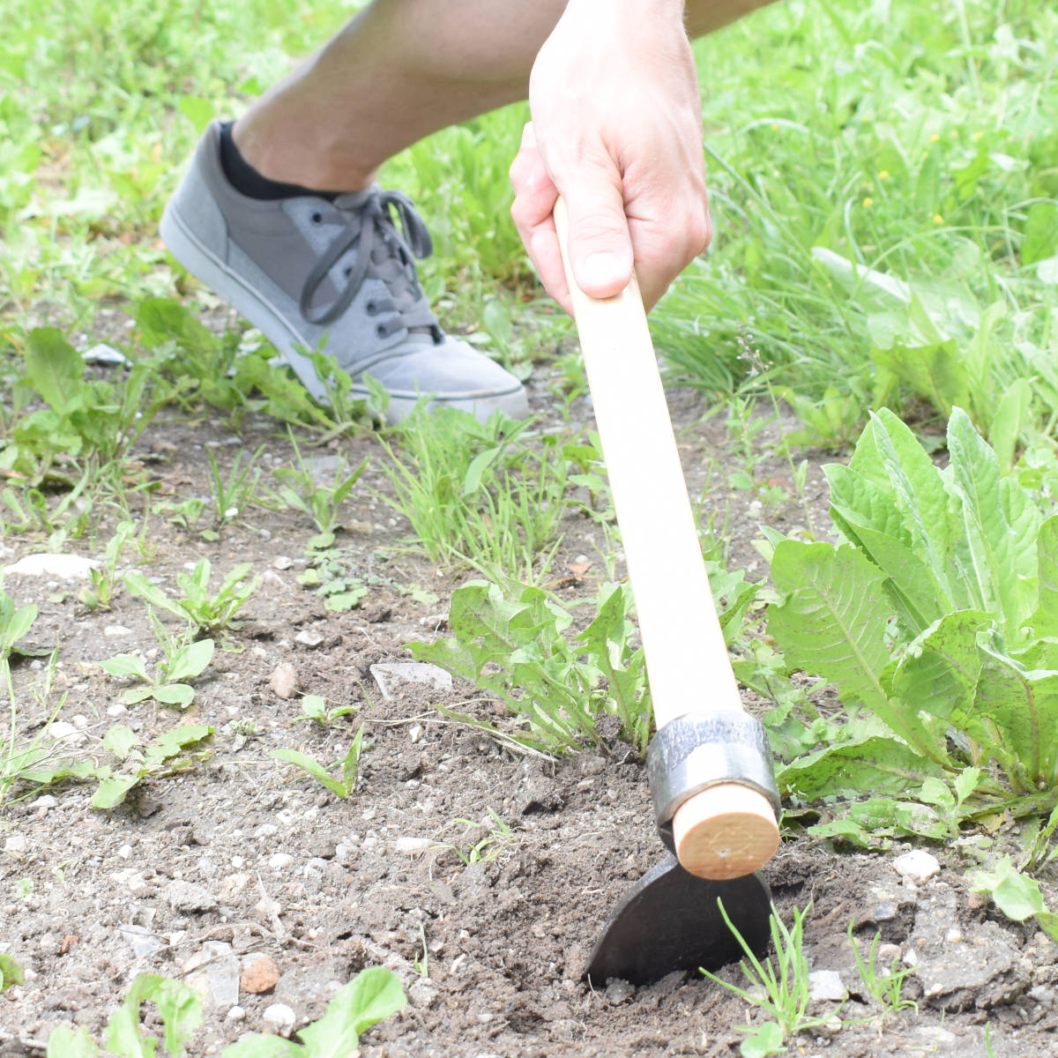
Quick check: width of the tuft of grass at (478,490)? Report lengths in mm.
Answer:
My estimate is 118 mm.
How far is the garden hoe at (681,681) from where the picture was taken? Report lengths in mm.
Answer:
Roughly 696 mm.
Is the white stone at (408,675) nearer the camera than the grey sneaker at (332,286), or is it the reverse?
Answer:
Going with the white stone.
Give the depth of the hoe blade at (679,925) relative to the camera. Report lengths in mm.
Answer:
740 mm from the camera.
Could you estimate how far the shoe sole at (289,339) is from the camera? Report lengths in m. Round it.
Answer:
Approximately 1.26 m.
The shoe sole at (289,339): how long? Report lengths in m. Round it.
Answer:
That's around 0.30 m.
